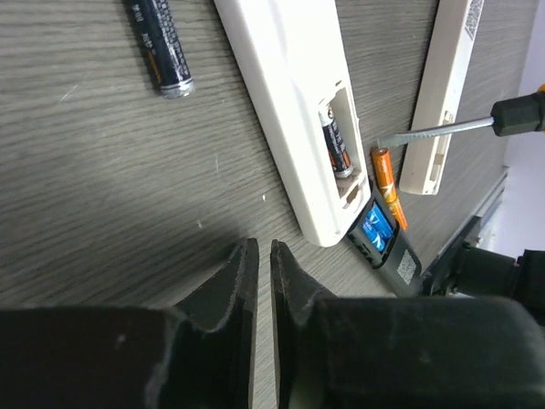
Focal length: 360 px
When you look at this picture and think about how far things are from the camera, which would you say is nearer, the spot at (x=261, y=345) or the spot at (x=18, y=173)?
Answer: The spot at (x=18, y=173).
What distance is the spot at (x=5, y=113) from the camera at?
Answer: Approximately 8.0 centimetres.
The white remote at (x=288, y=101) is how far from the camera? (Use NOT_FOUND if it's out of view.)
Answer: Approximately 12.5 centimetres.
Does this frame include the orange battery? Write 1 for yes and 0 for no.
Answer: 1
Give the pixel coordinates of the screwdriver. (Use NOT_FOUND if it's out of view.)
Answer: (x=489, y=119)
